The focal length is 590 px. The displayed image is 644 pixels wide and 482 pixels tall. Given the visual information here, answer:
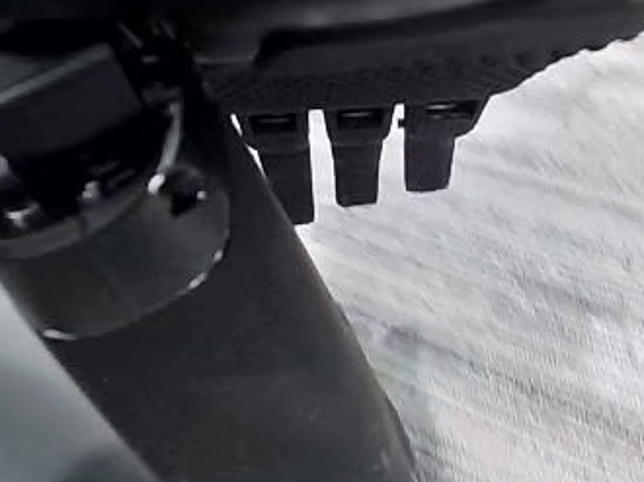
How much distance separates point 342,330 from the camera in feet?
0.279

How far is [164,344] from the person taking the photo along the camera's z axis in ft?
0.212

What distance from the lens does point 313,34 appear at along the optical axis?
59mm

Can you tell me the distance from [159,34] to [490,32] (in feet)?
0.107

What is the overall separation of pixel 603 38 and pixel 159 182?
0.154 ft

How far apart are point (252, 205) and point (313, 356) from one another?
0.074 ft

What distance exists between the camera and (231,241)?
0.216ft

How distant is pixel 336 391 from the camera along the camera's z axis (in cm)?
8.3

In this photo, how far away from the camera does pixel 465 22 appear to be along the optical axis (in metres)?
0.057

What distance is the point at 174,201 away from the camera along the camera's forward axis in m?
0.060

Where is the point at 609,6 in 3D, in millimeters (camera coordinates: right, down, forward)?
(27, -22, 57)

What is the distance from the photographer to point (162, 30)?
57 millimetres

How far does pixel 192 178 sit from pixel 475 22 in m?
0.031

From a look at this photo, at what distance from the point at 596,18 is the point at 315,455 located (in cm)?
6.3

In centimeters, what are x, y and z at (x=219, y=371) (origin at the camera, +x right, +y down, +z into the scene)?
(-1.2, 1.5, 6.9)

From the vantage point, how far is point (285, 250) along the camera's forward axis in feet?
0.242

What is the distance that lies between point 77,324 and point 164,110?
0.024 meters

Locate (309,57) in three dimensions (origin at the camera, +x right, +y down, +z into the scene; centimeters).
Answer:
(-0.1, -2.0, 6.4)
